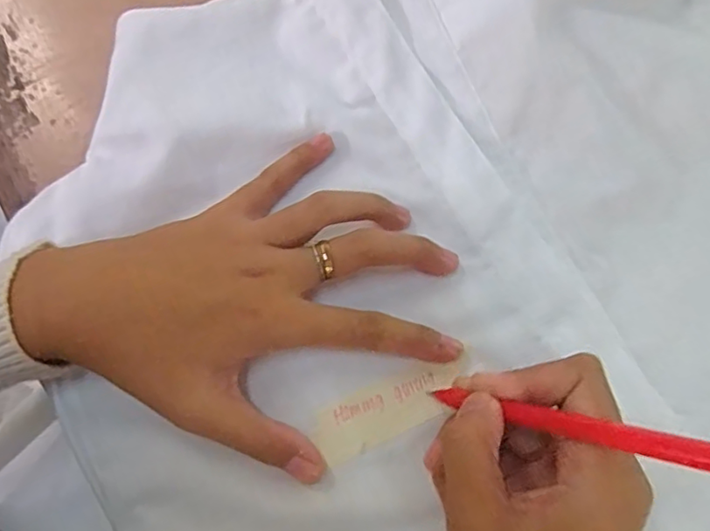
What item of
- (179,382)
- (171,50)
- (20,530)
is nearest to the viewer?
(179,382)

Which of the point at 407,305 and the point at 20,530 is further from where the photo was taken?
the point at 20,530

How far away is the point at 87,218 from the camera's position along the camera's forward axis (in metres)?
0.258

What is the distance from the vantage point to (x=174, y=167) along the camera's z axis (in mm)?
260

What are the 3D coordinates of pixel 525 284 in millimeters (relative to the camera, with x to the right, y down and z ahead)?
(76, 8, 262)

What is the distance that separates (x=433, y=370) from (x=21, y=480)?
0.252 m

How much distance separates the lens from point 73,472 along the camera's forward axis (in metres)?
0.343

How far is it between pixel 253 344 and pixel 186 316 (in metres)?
0.028

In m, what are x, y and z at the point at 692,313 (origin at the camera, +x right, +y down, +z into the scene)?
(0.151, 0.021, 0.263)

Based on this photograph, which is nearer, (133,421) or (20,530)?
(133,421)

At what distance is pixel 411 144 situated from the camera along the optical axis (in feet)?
0.913

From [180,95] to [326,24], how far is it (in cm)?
7.8

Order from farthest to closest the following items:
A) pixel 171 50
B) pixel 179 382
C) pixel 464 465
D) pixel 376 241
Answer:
pixel 171 50, pixel 376 241, pixel 179 382, pixel 464 465

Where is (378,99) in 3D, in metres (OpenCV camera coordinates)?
(0.011, -0.080, 0.283)

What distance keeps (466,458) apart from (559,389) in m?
0.041

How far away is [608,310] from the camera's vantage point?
261mm

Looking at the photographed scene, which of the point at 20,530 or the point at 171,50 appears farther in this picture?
the point at 20,530

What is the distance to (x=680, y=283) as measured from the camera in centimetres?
26.7

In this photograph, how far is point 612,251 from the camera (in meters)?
0.269

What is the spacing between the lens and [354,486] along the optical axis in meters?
0.235

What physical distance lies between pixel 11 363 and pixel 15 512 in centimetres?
15.4

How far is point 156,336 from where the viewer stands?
8.49 inches

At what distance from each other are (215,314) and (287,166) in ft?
0.265
